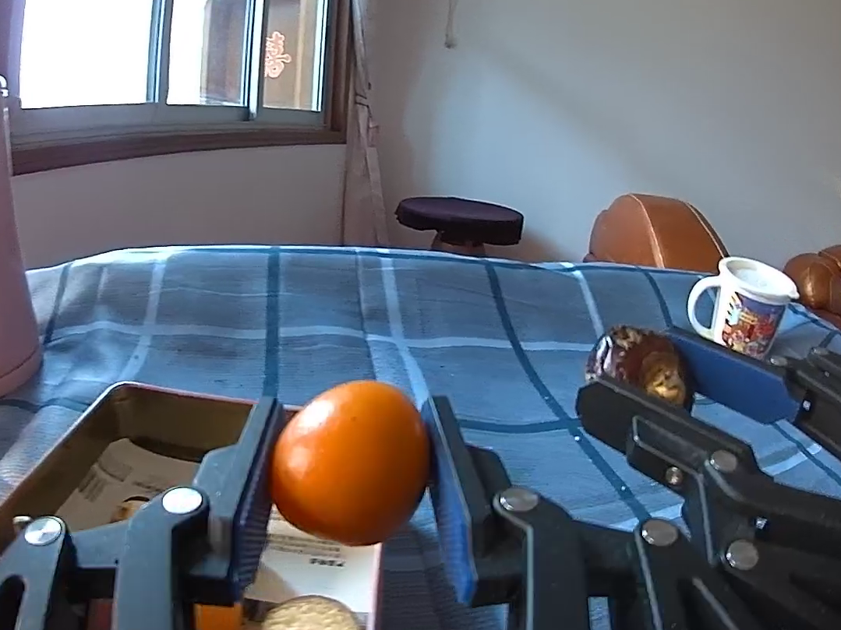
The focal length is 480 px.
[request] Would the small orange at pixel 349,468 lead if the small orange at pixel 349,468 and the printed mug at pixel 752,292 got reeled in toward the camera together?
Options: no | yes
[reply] yes
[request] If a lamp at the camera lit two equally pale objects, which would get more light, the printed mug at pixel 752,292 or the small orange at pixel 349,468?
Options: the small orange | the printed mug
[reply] the small orange
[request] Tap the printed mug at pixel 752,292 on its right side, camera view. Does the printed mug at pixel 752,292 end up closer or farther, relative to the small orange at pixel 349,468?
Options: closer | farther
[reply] closer
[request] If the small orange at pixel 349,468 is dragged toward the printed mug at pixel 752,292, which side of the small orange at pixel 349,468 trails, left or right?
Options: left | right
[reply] left
